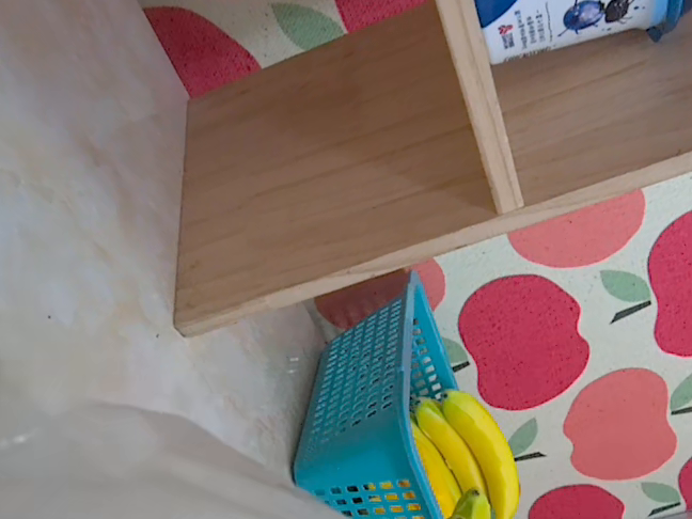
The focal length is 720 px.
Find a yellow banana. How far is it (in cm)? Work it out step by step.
Pixel: (462, 409)
Endpoints: (460, 391), (512, 518)
Apparent size = sqrt((512 - 460)**2 + (518 - 391)**2) = 137 px
Real size ~ 14.3 cm
Depth = focal length * real size / apparent size = 720 * 14.3 / 137 = 75.2 cm
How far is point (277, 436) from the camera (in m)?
0.534
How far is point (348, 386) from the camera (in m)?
0.585
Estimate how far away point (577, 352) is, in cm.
80.8
